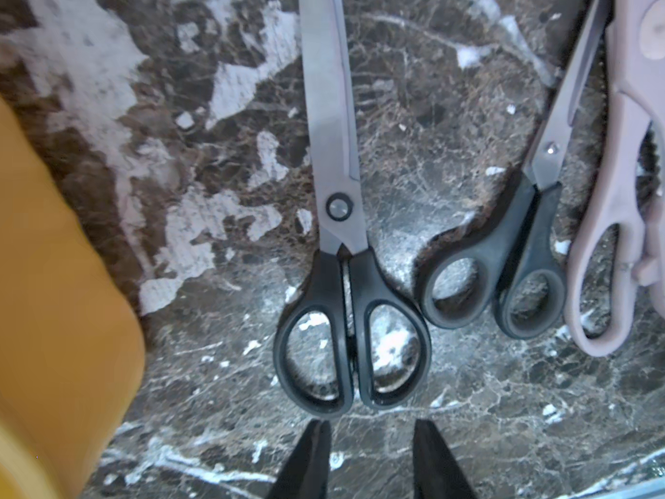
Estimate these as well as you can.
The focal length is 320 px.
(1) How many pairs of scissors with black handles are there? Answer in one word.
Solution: Two
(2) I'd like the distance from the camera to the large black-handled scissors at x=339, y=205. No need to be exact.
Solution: ~115 mm
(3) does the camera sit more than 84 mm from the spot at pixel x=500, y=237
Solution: yep
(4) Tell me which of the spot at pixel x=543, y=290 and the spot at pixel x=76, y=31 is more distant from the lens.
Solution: the spot at pixel x=543, y=290
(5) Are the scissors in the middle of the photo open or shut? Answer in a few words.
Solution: They are shut
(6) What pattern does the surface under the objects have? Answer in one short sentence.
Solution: It has a dark brown marble pattern with pale patches and veins.
